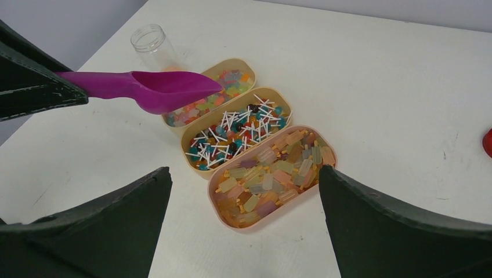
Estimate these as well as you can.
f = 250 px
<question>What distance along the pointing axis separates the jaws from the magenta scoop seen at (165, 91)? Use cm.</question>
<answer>Looks like 15.9 cm.</answer>
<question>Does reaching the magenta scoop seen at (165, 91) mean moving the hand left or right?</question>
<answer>That's left.</answer>
